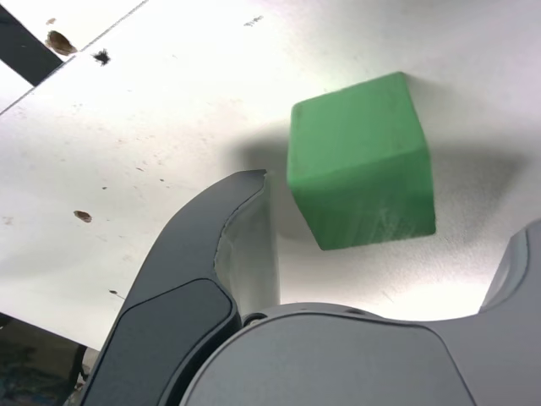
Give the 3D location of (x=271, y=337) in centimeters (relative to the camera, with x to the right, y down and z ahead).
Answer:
(0.1, 2.4, 5.9)

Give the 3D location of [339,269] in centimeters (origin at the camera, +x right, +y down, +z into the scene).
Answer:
(4.4, 4.1, 20.5)

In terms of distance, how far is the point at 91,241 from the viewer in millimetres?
208

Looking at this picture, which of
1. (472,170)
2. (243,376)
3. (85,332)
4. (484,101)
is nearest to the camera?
(243,376)

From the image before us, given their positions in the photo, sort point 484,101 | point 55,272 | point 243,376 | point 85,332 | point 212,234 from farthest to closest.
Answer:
point 85,332
point 55,272
point 484,101
point 212,234
point 243,376

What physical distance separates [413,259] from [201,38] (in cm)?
15.9

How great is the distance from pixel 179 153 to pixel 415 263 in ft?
0.478

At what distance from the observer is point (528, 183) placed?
139mm

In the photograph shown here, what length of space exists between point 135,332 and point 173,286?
12 millimetres

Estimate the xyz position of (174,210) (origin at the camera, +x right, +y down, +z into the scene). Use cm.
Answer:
(-5.0, 0.4, 17.5)

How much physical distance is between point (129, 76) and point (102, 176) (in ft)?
0.201

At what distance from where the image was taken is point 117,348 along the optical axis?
6.5cm

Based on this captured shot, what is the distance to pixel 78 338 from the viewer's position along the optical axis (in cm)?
36.9

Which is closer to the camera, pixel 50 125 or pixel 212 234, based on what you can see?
pixel 212 234

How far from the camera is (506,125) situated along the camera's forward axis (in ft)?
0.393

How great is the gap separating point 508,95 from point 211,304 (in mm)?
118

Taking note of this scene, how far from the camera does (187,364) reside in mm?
60

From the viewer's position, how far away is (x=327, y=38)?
0.103 m

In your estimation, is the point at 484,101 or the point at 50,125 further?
the point at 50,125

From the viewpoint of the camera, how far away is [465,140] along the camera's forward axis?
12.6 cm

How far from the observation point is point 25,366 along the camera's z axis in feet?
8.570

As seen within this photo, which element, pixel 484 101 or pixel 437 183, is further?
pixel 437 183
